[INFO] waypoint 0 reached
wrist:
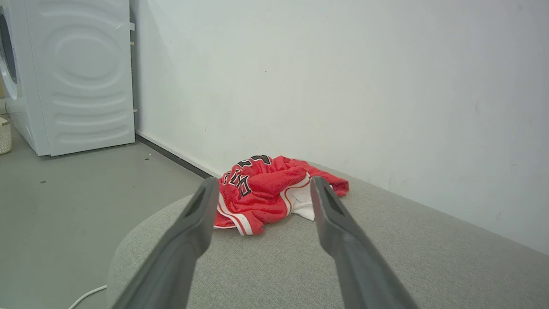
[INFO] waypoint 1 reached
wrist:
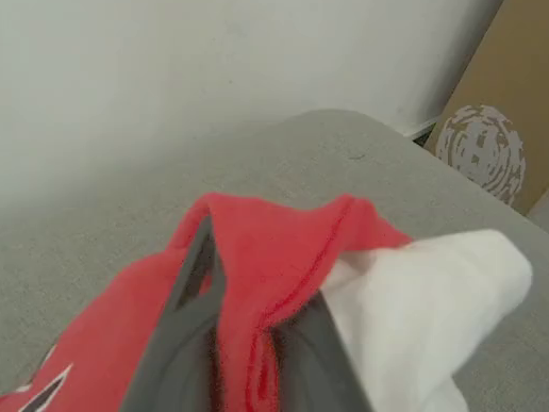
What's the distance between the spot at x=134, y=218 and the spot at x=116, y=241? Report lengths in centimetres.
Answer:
Close to 2.9 centimeters.
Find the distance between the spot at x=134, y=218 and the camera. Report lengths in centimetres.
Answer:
Approximately 42.8 centimeters.
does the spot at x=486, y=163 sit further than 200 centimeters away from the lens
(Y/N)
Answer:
N.
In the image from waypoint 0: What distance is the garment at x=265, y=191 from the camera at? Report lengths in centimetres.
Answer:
37.4 centimeters, roughly.
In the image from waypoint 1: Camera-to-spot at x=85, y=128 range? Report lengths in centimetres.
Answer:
I'd estimate 49.0 centimeters.
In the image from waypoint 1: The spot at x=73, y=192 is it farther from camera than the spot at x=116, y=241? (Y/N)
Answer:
Y.
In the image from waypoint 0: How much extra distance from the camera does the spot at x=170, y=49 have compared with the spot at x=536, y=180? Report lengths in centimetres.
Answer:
The gap is 64.7 centimeters.
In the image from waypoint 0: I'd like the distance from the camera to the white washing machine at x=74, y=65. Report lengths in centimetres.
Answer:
About 108.2 centimeters from the camera.
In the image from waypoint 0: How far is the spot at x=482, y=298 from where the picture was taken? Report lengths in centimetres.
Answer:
Close to 27.1 centimeters.
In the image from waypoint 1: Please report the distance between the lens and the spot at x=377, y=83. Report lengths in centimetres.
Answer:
Close to 76.8 centimeters.
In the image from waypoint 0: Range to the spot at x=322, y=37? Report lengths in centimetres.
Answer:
71.6 centimeters from the camera.
